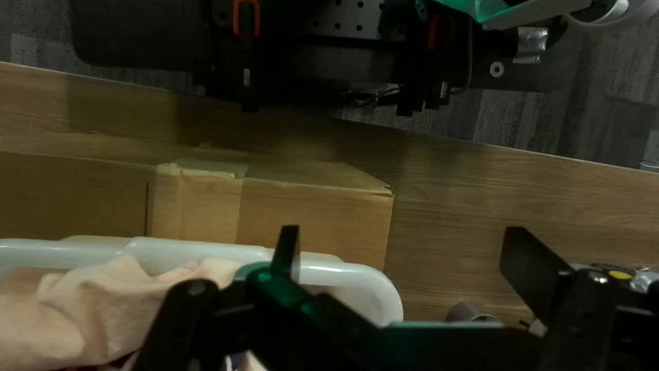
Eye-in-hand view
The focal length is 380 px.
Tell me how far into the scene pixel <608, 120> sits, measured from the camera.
60.7 inches or so.

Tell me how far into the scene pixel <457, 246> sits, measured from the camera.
25.8 inches or so.

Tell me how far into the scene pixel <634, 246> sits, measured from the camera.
28.6 inches or so.

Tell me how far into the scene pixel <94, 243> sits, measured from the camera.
8.8 inches or so.

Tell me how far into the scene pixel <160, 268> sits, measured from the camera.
8.5 inches or so.

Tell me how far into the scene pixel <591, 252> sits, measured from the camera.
28.1 inches or so.

